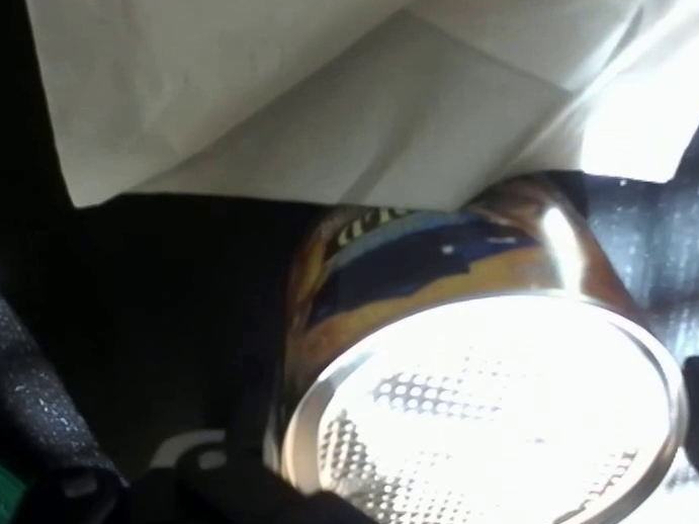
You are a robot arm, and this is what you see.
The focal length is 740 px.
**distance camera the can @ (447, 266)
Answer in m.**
0.144 metres

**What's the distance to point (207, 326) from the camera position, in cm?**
21.1 centimetres

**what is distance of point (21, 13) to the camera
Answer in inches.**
6.3 inches

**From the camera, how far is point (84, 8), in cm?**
15.6 centimetres

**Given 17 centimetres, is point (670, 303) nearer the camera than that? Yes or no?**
No

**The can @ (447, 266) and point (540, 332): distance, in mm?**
22 millimetres

